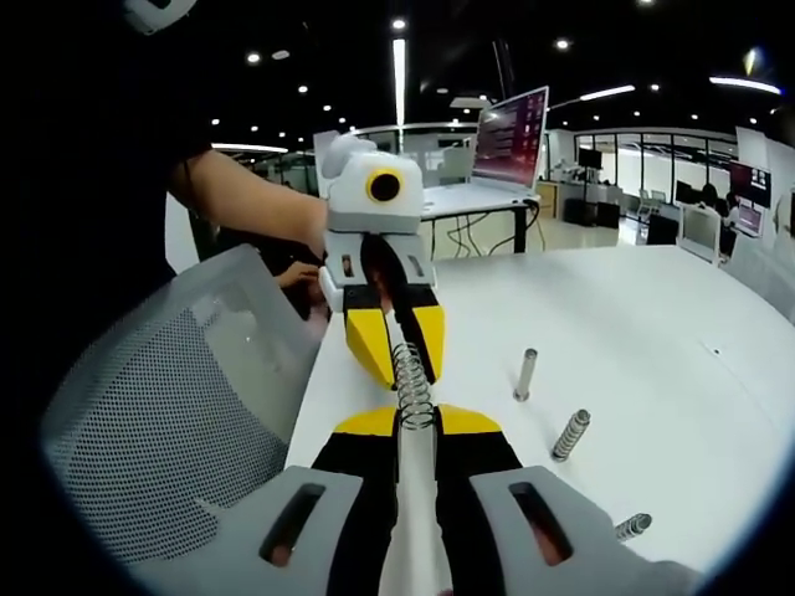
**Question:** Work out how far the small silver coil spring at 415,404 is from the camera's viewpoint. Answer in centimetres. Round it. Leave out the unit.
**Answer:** 12

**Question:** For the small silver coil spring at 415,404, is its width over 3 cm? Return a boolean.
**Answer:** False

